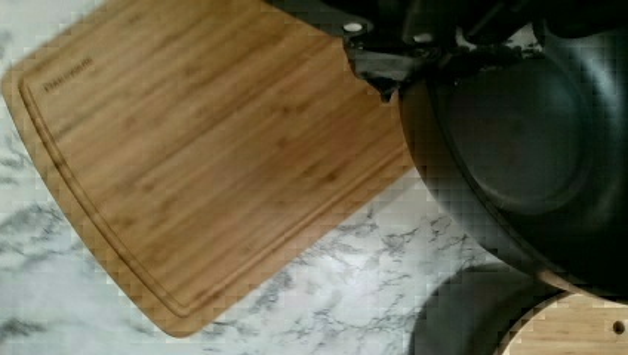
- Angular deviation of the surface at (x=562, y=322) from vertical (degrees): 81
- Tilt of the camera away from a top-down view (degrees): 7
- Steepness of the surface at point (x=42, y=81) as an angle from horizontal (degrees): 4
